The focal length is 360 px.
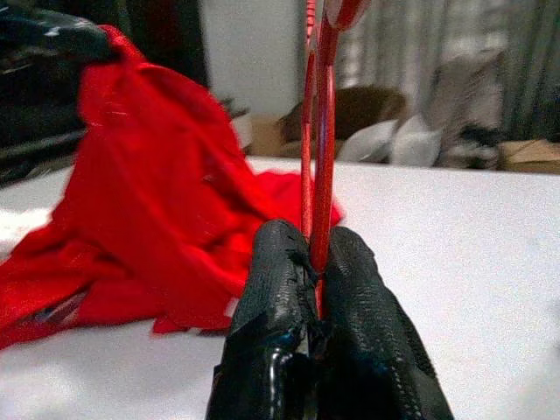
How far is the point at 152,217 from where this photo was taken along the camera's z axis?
0.899ft

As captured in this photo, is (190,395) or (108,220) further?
(108,220)

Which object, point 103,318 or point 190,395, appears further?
point 103,318

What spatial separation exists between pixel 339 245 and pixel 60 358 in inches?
12.17

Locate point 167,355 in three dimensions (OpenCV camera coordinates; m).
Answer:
(-0.089, 0.121, 0.286)

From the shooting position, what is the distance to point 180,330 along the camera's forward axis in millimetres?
311

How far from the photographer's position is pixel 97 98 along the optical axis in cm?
28.1

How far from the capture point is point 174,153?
0.933ft

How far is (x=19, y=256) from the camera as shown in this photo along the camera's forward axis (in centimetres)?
33.4

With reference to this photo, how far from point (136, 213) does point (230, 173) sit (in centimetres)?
8.2

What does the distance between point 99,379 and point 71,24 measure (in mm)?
268

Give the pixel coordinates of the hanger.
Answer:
(318,175)

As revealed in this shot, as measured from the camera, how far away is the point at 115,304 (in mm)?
313

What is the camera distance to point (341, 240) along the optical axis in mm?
81

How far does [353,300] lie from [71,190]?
32.8cm

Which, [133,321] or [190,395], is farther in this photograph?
[133,321]

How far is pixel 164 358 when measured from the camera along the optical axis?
0.28 metres

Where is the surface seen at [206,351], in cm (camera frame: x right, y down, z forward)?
(-5.8, 11.8, 28.8)
